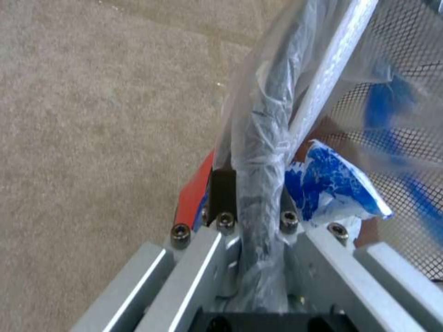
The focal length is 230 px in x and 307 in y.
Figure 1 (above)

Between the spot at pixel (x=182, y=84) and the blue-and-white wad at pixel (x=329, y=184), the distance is 45.6cm.
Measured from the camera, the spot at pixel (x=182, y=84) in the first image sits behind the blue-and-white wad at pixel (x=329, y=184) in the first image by 39.0cm.
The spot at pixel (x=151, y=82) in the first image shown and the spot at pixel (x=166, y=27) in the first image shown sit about 15.7cm from each other.
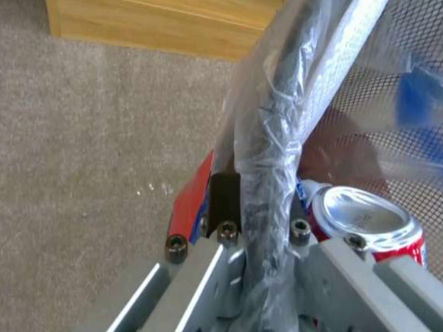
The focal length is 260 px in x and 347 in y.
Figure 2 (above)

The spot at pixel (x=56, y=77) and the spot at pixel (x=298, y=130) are 49.0cm apart.
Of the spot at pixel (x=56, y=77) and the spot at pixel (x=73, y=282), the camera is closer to the spot at pixel (x=73, y=282).
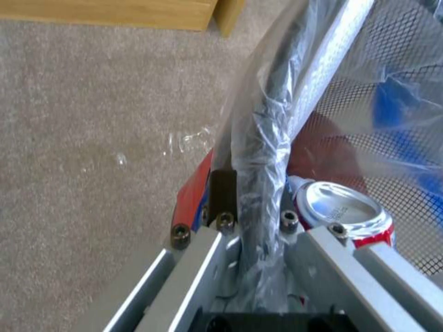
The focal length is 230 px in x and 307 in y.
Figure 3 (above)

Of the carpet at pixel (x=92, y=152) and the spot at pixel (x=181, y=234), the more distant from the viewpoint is the carpet at pixel (x=92, y=152).
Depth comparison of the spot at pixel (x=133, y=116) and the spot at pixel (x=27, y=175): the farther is the spot at pixel (x=133, y=116).
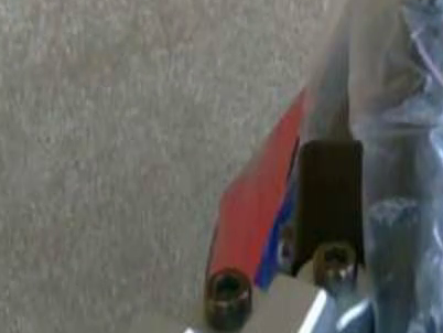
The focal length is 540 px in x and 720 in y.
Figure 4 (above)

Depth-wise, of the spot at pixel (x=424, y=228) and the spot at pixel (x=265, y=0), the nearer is the spot at pixel (x=424, y=228).
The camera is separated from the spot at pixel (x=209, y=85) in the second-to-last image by 63.2cm.
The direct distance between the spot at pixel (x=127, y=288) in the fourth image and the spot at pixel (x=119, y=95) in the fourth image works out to 10.8cm.
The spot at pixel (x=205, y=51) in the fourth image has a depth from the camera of 45.2cm.
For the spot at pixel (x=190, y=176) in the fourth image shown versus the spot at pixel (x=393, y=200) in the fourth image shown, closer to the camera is the spot at pixel (x=393, y=200) in the fourth image shown.
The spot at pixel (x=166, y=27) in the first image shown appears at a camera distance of 60.8cm.
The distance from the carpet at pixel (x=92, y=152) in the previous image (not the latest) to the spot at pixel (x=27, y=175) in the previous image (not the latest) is 10.0cm.
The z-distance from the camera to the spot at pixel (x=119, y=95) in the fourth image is 42.8cm.
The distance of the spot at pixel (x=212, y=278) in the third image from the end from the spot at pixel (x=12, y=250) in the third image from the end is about 39.4cm.
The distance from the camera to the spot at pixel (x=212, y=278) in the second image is 8.4cm.
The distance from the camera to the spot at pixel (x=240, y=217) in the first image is 10.8cm.
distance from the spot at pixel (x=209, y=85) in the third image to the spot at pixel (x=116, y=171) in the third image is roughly 31.3cm
